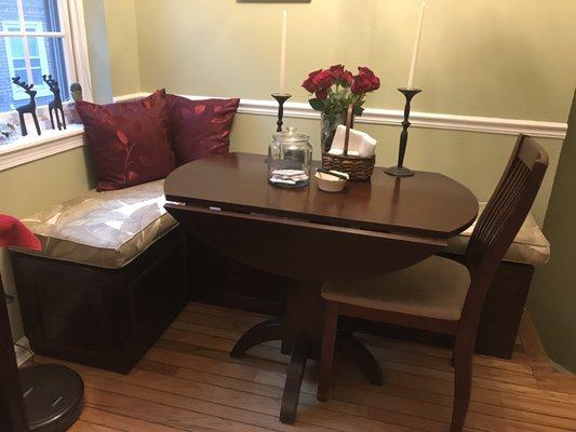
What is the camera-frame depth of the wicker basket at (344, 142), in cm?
178.9
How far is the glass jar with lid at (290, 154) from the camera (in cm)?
181.8
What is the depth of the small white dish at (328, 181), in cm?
171.2
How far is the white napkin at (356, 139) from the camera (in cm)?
180.8
